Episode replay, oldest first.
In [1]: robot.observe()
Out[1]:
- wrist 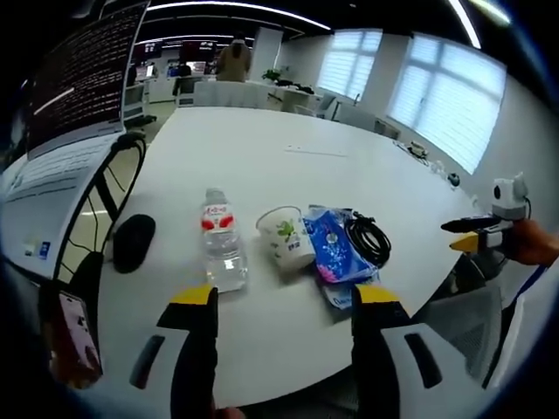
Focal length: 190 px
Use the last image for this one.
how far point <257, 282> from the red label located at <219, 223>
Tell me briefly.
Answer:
approx 0.095 meters
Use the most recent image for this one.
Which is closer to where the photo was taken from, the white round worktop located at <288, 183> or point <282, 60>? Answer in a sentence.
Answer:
The closer one is the white round worktop located at <288, 183>.
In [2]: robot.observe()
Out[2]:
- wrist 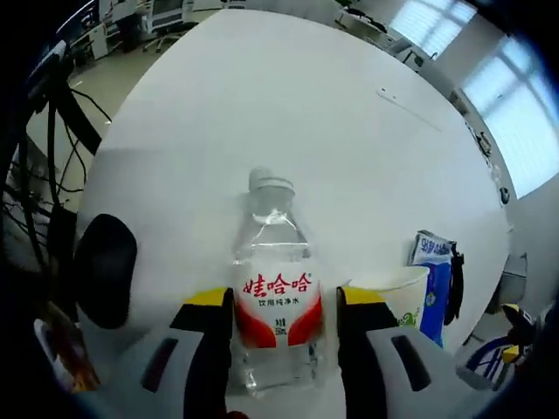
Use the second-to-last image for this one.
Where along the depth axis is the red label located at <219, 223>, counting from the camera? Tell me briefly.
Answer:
Roughly 0.226 meters from the viewpoint.
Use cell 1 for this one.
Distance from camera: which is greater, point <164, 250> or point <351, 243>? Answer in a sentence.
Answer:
Point <351, 243> is further.
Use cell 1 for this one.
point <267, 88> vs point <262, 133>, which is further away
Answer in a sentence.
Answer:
I think point <267, 88>.
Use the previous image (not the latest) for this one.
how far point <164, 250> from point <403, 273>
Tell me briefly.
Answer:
0.432 meters or so.
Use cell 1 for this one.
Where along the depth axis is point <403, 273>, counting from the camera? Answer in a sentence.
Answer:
It's about 0.299 meters away.
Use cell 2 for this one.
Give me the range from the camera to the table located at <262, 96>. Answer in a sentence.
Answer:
It's about 0.203 meters away.
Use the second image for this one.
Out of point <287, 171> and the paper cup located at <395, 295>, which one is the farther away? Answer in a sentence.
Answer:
That's point <287, 171>.
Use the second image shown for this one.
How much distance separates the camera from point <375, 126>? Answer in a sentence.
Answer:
I'd say 0.244 meters.
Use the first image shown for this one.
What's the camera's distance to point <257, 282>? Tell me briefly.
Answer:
0.236 meters from the camera.
